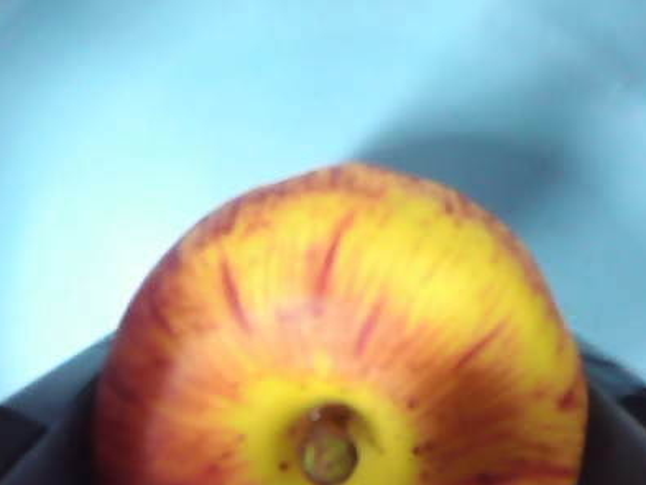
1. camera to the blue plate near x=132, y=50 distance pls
0.163 m.
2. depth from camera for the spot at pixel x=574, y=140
0.154 m.
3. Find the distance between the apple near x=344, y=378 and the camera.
0.088 m.
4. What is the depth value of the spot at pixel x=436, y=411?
0.088 m.
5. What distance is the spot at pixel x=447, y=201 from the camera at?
0.096 m.
